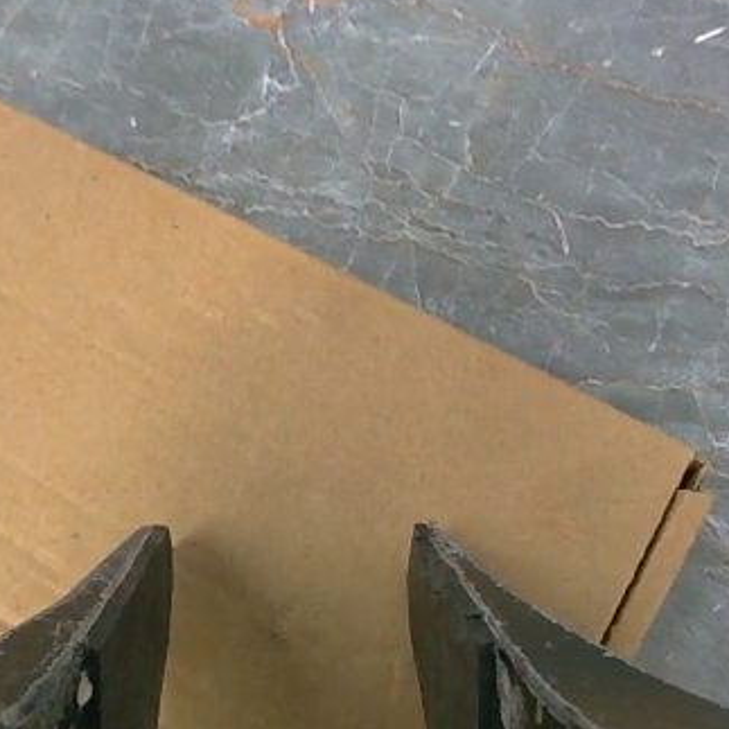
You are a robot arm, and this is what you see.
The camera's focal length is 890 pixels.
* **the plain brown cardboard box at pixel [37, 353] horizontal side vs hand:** left
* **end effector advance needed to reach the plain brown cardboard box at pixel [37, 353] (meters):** 0.04
